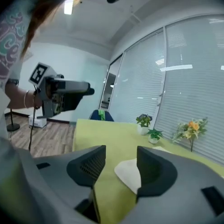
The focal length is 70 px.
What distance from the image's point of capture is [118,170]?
0.155 m

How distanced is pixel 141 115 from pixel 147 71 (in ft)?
1.993

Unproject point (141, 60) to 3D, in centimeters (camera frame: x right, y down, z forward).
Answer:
(41.6, -77.1, 79.5)

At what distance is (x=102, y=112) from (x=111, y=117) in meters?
0.178

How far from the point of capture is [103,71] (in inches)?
83.39

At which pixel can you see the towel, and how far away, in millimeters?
(128, 171), 153 millimeters

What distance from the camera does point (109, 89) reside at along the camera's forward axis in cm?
232.6

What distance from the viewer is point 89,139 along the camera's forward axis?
0.288 meters

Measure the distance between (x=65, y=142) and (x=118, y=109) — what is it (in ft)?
4.157

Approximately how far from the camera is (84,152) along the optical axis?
0.068 meters

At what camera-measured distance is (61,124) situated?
1.865m

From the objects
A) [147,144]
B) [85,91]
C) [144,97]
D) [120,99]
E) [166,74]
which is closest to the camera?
[85,91]

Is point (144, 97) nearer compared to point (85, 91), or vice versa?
point (85, 91)

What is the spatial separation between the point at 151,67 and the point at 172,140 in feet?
2.607

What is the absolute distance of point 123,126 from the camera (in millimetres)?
556

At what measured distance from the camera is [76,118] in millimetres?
2087

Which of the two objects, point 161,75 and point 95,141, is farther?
point 161,75

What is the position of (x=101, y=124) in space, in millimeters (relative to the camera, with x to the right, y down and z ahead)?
(-79, 95, 500)
